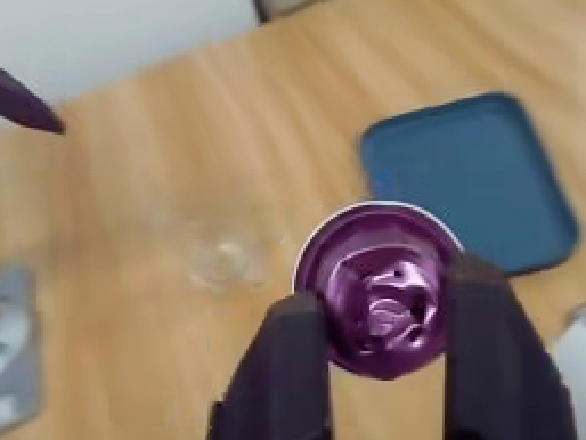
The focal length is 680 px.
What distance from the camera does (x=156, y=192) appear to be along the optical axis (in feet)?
2.431

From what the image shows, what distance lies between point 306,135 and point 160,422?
0.348m

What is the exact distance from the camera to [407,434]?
462 millimetres

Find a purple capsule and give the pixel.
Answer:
[375, 283]

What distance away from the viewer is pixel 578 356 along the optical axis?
238mm

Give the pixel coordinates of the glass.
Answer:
(226, 258)

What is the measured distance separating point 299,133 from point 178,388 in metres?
0.321

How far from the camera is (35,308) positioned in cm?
65.8

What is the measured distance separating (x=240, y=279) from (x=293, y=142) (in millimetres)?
190

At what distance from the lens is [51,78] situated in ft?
3.121

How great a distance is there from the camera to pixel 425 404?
0.476 metres

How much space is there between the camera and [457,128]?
0.689 metres

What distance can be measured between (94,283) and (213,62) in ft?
1.189

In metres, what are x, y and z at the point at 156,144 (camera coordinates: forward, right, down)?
(0.804, -0.151, -0.082)

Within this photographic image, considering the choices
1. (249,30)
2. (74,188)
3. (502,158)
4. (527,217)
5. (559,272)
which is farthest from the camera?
(249,30)

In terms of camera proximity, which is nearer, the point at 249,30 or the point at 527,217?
the point at 527,217

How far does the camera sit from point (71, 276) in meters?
0.681

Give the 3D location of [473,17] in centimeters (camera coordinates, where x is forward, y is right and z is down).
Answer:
(82.5, 21.5, -24.0)

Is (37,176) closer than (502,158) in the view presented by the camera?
No
